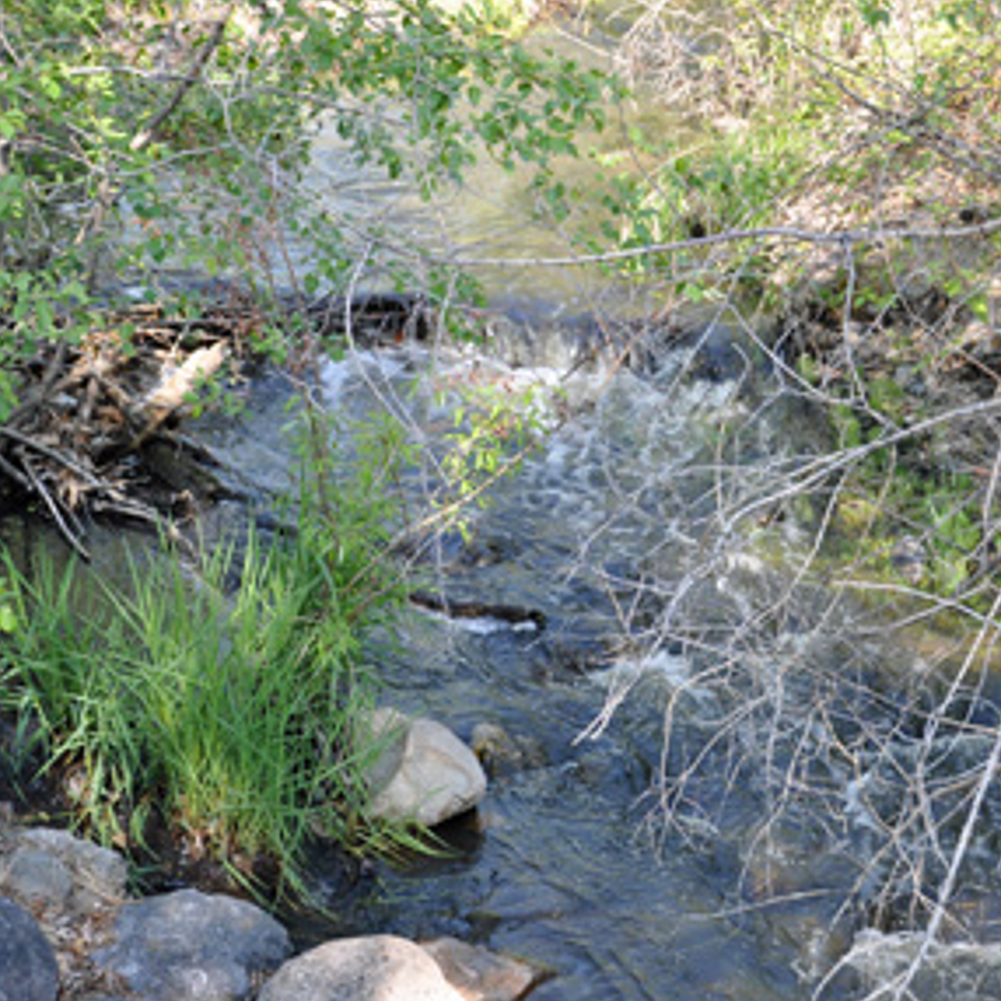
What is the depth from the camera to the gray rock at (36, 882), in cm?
403.5
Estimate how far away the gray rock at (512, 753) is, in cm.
555.5
